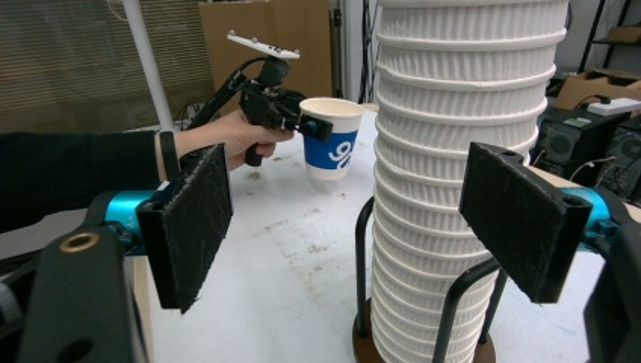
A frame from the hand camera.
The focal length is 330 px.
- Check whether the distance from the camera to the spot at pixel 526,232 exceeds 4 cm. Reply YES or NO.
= YES
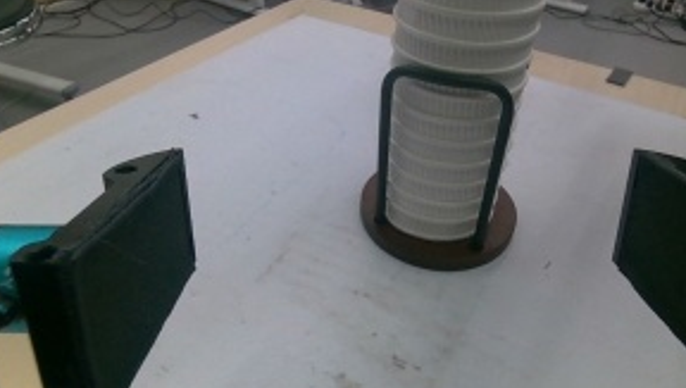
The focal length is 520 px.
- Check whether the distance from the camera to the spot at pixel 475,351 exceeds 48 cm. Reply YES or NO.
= NO
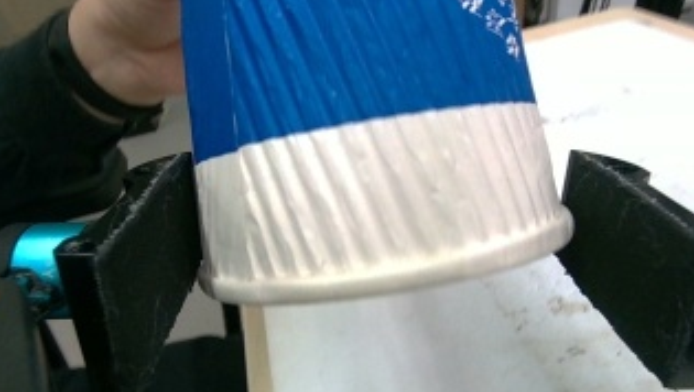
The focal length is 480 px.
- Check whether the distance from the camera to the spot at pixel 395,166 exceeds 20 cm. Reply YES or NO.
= NO
